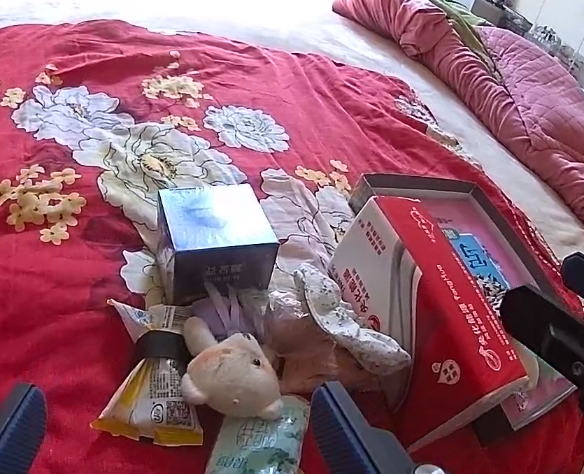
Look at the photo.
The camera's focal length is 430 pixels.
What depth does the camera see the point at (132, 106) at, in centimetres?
Somewhere near 48.2 centimetres.
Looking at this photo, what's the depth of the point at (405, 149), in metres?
0.621 metres, roughly.
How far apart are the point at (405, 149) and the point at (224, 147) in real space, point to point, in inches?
About 11.4 inches apart.
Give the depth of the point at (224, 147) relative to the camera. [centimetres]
The depth is 47.0 centimetres.
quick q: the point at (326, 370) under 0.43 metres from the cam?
yes
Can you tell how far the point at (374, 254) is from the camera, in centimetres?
Around 32.7 centimetres.
